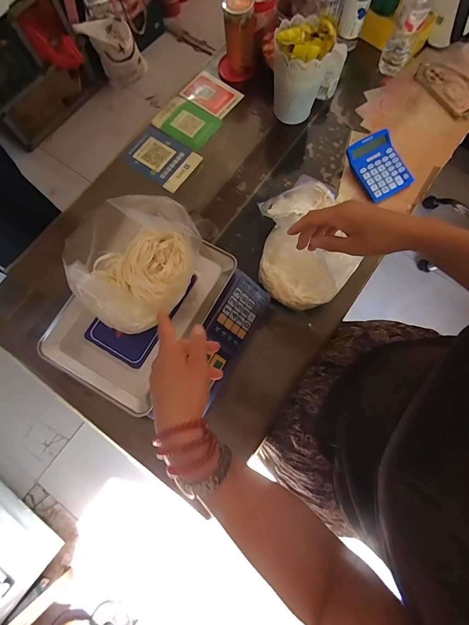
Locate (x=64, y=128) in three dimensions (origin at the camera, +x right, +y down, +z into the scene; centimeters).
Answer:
(-101.8, -110.1, 188.1)

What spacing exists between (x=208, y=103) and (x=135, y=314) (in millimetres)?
701

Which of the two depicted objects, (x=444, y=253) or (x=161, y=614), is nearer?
(x=444, y=253)

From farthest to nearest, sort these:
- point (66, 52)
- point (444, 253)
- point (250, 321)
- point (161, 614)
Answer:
1. point (66, 52)
2. point (161, 614)
3. point (250, 321)
4. point (444, 253)

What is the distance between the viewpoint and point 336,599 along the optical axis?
0.266 meters

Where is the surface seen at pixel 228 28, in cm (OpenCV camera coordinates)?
(-1.5, -68.6, 75.8)

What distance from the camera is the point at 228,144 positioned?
2.716 feet

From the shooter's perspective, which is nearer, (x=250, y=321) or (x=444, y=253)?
(x=444, y=253)

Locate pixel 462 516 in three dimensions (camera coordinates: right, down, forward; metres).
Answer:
(0.122, 0.110, 0.169)

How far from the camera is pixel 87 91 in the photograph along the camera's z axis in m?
1.864

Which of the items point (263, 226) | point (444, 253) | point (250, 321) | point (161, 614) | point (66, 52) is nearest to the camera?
point (444, 253)

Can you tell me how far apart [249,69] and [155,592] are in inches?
72.83

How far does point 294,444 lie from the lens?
466mm

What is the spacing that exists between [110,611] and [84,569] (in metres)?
0.182

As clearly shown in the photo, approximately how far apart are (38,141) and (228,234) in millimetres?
1696

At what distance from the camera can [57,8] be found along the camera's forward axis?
4.893 ft

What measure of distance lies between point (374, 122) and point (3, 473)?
179.7cm

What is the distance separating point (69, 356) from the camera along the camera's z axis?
54.9cm

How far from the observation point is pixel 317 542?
0.296 meters

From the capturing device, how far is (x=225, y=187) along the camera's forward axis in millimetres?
769

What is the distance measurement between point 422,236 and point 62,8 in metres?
2.074

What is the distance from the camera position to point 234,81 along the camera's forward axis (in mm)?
854

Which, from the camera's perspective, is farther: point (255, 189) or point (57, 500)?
point (57, 500)
